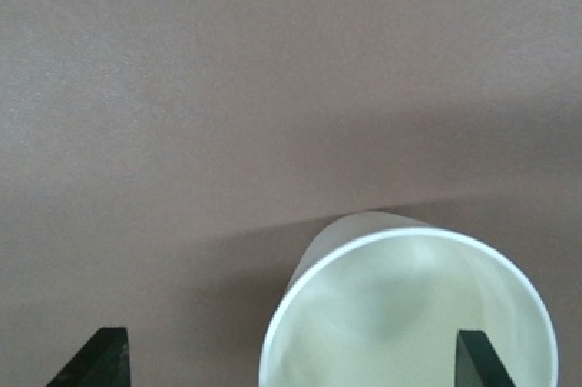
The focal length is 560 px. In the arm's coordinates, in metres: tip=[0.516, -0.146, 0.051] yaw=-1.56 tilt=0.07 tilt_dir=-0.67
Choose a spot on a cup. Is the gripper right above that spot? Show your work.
Cup: at (359, 349)
Going straight down, the gripper lands at: (292, 361)
Error right in the picture: about 0.025 m
Error up in the picture: about -0.017 m (as if seen from straight overhead; perspective puts the point's pixel above the landing spot)
Picture right, in the arm's axes = (cos(yaw), sin(yaw)) = (cos(-1.56), sin(-1.56)) = (0.011, -1.000)
Picture up, in the arm's axes = (-sin(yaw), cos(yaw)) = (1.000, 0.011)
Move = error right * picture right + error up * picture up = 0.025 * (0.011, -1.000) + (-0.017) * (1.000, 0.011) = (-0.017, -0.025) m
Goal = tip + move = (0.516, -0.146) + (-0.017, -0.025) = (0.499, -0.171) m
Length of the move = sqrt((-0.017)^2 + (-0.025)^2) = 0.030 m
Lined up (within 0.02 m)? 0.030 >= 0.02, so no
